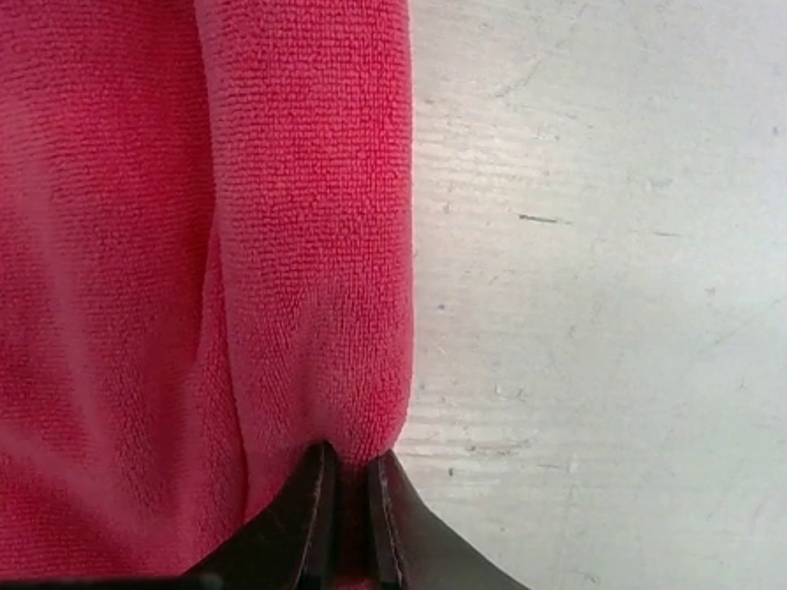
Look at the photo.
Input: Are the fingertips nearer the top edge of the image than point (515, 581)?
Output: Yep
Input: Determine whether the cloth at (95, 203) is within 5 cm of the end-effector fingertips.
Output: Nope
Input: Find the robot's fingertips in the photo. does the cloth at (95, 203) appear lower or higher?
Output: Higher
